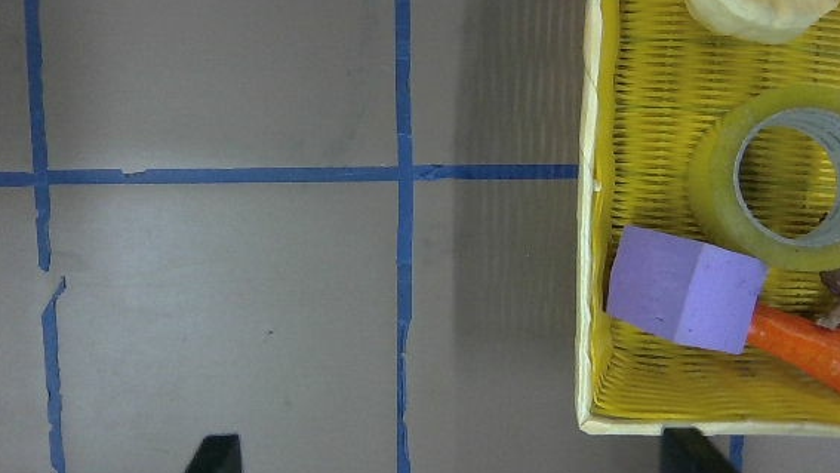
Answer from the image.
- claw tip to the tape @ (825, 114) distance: 364 mm
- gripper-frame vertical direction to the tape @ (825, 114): up
